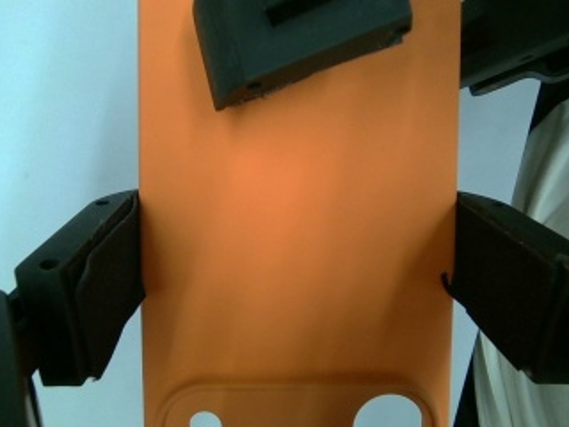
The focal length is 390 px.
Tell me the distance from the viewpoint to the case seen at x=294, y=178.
About 84 millimetres.

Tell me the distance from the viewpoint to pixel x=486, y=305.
About 78 millimetres.

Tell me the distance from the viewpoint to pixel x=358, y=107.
About 83 millimetres.

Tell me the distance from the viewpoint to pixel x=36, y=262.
About 59 millimetres.

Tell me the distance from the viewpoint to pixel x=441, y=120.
About 85 millimetres.

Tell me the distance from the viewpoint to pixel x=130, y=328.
About 203 millimetres.

